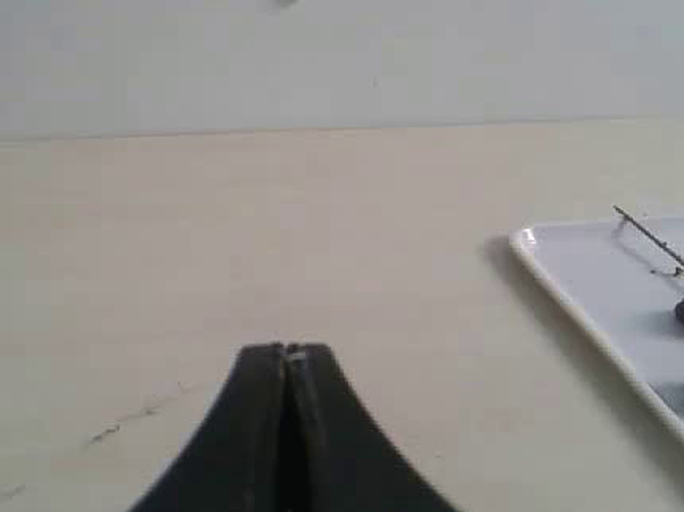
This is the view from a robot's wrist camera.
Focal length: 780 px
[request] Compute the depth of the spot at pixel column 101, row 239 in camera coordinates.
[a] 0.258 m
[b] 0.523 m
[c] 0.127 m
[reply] b
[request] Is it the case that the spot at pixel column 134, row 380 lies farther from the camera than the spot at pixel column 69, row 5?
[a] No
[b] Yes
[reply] a
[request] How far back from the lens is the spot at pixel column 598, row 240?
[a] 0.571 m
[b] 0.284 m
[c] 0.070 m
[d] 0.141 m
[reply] a
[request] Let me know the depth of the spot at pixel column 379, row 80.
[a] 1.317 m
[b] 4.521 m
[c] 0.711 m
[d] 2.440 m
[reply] c
